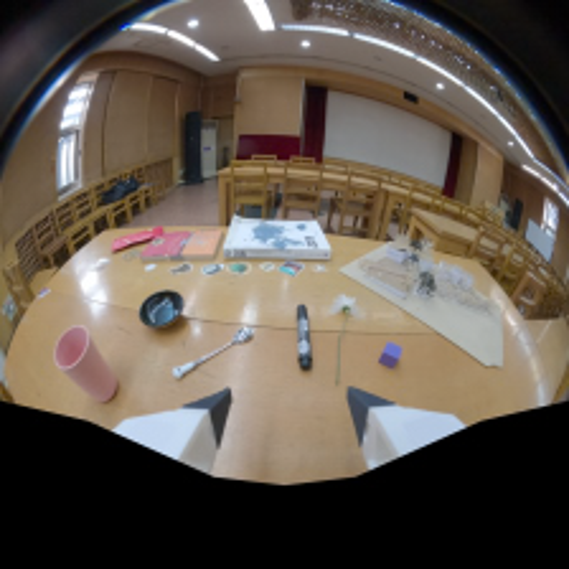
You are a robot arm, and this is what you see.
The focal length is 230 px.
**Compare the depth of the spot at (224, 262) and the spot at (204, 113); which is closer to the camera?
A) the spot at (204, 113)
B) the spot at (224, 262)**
B) the spot at (224, 262)

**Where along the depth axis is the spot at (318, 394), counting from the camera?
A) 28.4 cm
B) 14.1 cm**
A) 28.4 cm

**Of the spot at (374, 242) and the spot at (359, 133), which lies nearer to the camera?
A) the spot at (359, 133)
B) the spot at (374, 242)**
B) the spot at (374, 242)

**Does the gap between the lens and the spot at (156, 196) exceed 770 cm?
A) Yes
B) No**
B) No

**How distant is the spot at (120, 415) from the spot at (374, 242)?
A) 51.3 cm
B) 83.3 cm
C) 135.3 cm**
B) 83.3 cm

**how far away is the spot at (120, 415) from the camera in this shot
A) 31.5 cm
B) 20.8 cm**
B) 20.8 cm

